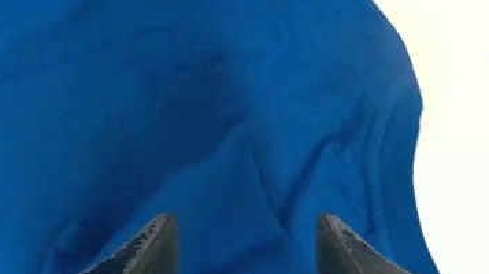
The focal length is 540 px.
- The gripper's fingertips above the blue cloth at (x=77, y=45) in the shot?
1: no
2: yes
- 1
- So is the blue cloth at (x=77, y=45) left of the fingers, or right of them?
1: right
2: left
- 2
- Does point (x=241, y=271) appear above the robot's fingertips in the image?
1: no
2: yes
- 1
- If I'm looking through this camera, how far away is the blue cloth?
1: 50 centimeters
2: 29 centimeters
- 2
